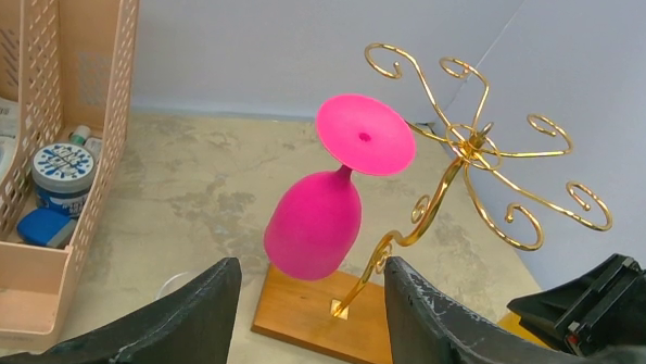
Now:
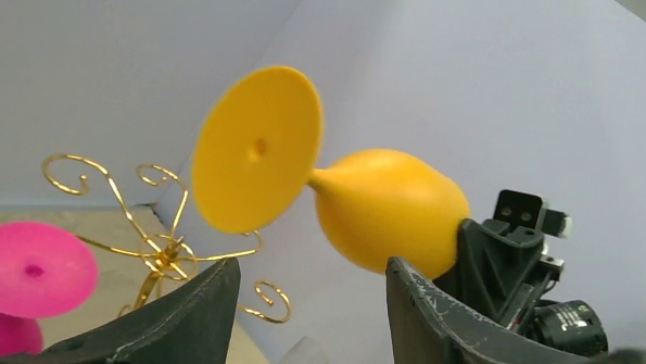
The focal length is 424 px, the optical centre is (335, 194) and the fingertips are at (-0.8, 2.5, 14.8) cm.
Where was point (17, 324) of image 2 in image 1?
[346, 187]
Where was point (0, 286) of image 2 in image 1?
[342, 143]
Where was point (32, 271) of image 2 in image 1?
[363, 137]
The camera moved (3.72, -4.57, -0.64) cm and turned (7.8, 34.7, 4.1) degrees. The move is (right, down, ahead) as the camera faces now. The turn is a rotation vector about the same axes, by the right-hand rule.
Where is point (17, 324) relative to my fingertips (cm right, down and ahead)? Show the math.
In image 1: (346, 187)
Lens distortion: small
Corrected for the turn = (346, 187) rotated by (-7.8, -34.7, -4.1) degrees = (58, 261)
Shift in y = 261 − 324 = -63 px
Pixels from centre = 261 − 194 = 67 px
Depth = (focal length × move down − pixels from centre × move ahead) ÷ shift = (424 × (-4.57) − 67 × (-0.64)) ÷ (-63) = (-1937.68 − (-42.88)) ÷ (-63) = -1894.8 ÷ (-63) = 30.1 cm
Right of the camera ≈ -22.9 cm
Down from the camera ≈ 9.4 cm
Offset = (right, down, depth) − fingertips = (-22.9, 9.4, 30.1) − (-0.8, 2.5, 14.8) = (-22.1, 6.9, 15.3) cm
Between the fingers? no
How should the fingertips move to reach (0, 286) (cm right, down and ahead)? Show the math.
In image 1: (342, 143)
Lens distortion: small
Corrected for the turn = (342, 143) rotated by (-7.8, -34.7, -4.1) degrees = (50, 209)
Shift in y = 209 − 286 = -77 px
Pixels from centre = 209 − 194 = 15 px
Depth = (focal length × move down − pixels from centre × move ahead) ÷ shift = (424 × (-4.57) − 15 × (-0.64)) ÷ (-77) = (-1937.68 − (-9.6)) ÷ (-77) = -1928.08 ÷ (-77) = 25.0 cm
Right of the camera ≈ -20.0 cm
Down from the camera ≈ 5.5 cm
Offset = (right, down, depth) − fingertips = (-20.0, 5.5, 25.0) − (-0.8, 2.5, 14.8) = (-19.2, 3.0, 10.2) cm
Between the fingers? no
